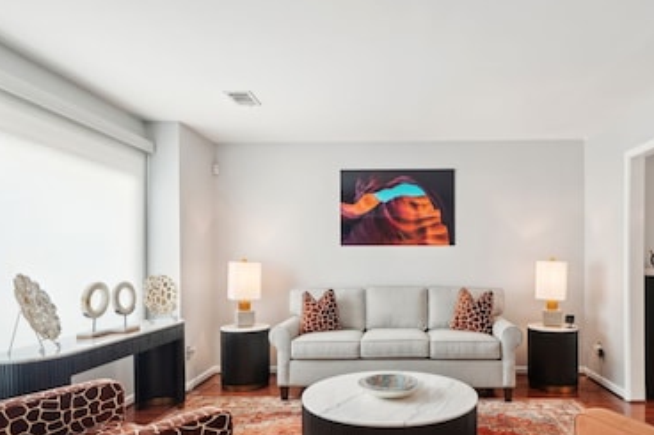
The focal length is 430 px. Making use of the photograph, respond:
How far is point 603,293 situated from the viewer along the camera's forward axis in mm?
3706

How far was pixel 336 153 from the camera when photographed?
185 inches

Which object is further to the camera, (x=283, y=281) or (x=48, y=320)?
(x=283, y=281)

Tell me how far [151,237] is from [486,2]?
3.36 m

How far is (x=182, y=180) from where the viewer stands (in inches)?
166

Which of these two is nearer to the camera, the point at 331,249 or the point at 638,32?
the point at 638,32

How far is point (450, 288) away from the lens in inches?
166

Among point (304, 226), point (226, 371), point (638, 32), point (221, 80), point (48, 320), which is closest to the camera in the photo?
point (638, 32)

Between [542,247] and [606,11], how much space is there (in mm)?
2701

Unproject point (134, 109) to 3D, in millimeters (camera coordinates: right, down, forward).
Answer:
(-1541, -864, 3965)

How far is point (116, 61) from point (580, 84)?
306 centimetres

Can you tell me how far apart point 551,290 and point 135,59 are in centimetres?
369

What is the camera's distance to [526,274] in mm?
4233

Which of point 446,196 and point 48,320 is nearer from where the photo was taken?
point 48,320

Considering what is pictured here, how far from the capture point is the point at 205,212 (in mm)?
4644

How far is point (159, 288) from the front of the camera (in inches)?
145

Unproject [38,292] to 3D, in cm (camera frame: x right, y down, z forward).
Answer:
(-158, 44, 267)

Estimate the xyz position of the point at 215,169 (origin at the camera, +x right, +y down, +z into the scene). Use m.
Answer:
(-1.11, -0.47, 4.82)

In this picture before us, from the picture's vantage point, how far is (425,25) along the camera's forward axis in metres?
2.29

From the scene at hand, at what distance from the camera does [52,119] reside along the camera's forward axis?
3237 millimetres

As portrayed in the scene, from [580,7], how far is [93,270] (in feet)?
11.8

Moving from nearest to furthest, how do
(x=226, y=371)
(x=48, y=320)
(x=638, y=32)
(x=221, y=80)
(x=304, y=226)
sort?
(x=638, y=32), (x=48, y=320), (x=221, y=80), (x=226, y=371), (x=304, y=226)

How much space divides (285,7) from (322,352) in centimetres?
262
